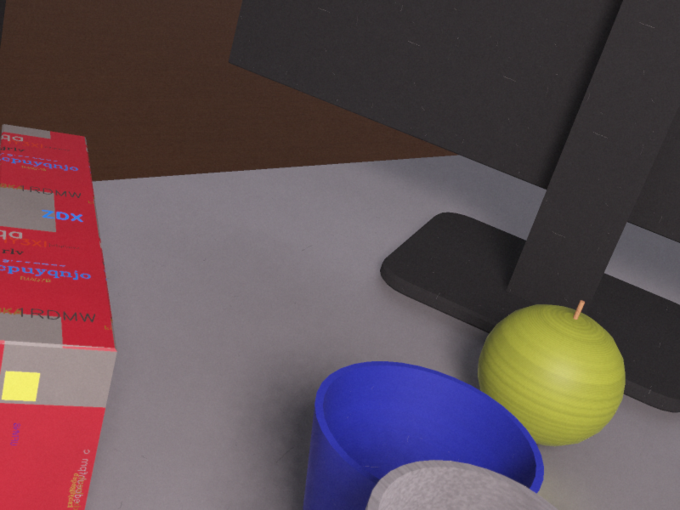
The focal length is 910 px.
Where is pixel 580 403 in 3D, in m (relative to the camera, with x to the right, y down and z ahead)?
(0.119, 0.073, 0.448)

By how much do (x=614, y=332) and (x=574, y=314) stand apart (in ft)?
0.543

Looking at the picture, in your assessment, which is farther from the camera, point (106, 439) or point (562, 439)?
point (562, 439)

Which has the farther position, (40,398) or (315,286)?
(315,286)

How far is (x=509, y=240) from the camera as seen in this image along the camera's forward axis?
723 mm

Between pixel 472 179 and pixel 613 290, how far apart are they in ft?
0.731

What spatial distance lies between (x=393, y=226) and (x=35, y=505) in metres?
0.430

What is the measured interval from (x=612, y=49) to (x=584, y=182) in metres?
0.085

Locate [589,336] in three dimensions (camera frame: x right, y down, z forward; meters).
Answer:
(0.126, 0.041, 0.460)

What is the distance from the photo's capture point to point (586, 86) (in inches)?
23.48

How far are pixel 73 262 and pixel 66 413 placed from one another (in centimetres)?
6.3

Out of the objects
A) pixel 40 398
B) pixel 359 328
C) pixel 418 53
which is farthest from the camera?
pixel 418 53

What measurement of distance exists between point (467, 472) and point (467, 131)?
402mm

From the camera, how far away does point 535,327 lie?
0.462 m

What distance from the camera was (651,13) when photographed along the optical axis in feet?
1.785

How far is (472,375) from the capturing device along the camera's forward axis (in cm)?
53.4

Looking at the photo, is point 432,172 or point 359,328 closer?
point 359,328

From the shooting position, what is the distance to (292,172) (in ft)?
2.475

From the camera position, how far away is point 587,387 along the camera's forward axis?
0.448 m

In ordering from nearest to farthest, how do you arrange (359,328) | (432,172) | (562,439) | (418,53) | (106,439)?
(106,439), (562,439), (359,328), (418,53), (432,172)

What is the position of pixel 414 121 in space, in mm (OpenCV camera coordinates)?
(53, -95, 649)

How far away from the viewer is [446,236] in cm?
69.2

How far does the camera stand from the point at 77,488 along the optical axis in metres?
0.322
